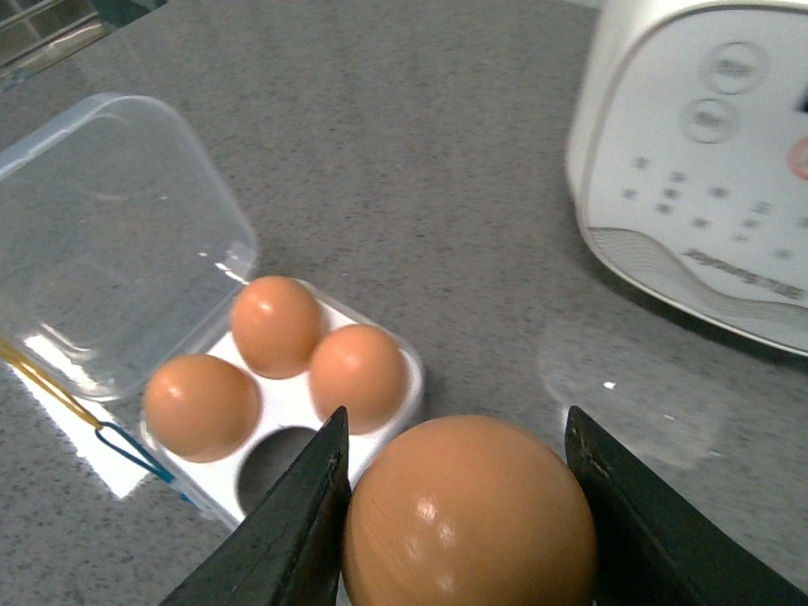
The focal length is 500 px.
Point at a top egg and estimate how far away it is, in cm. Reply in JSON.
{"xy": [275, 316], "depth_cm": 21.5}
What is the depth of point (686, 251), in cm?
21.0
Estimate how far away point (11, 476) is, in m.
0.252
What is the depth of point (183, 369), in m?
0.202
